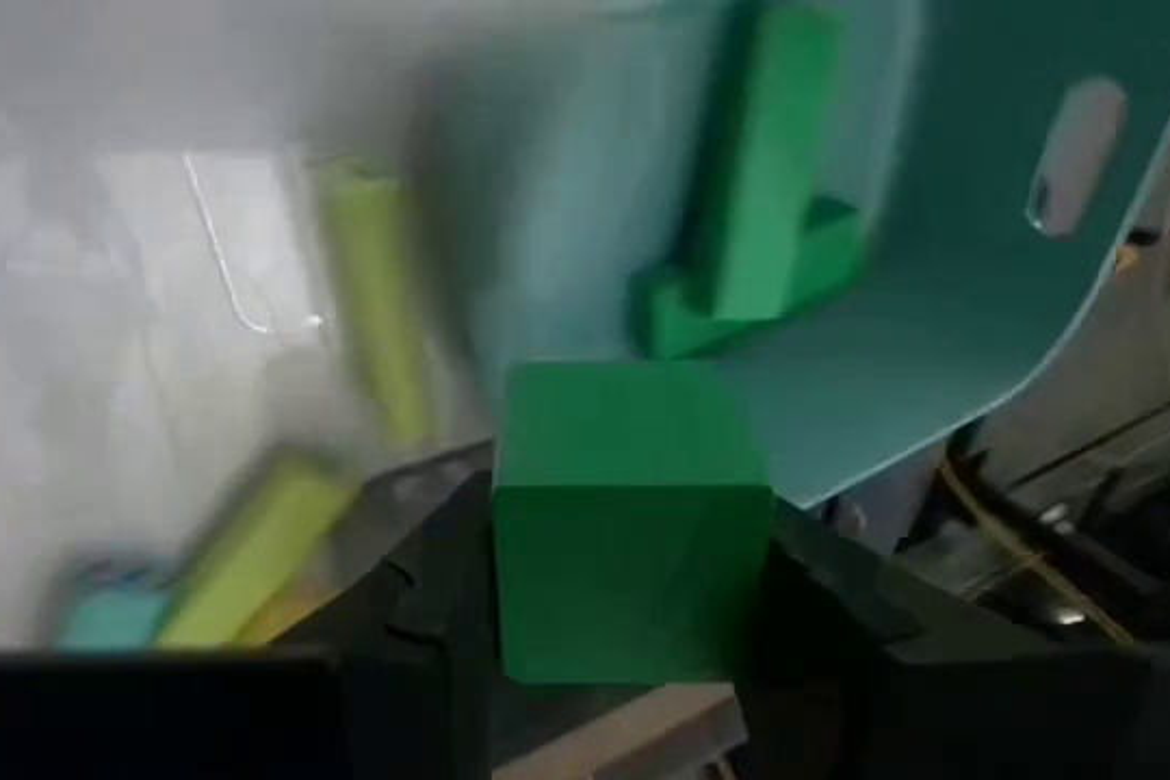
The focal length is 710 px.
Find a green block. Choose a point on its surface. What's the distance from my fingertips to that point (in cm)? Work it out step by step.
Where the fingertips would meet: at (596, 509), depth ≈ 10.9 cm
Green block: at (631, 516), depth ≈ 7.8 cm
Forward = object depth - fingertip depth = 7.8 - 10.9 = -3.1 cm
Right of the fingertips ≈ 0.1 cm
Down from the fingertips ≈ -0.4 cm
Total distance = √(forward² + right² + down²) = √((-3.1)² + 0.1² + (-0.4)²) = 3.1 cm
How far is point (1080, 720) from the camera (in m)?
0.04
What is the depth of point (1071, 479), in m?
3.25
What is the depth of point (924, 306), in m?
0.25
